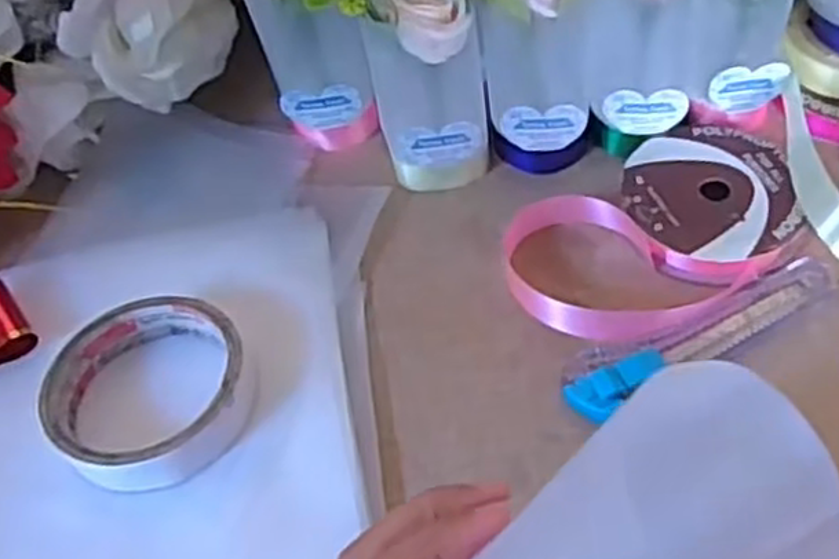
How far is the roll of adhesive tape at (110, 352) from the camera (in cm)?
42.1
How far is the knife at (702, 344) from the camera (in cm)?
44.2
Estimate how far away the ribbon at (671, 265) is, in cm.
46.1
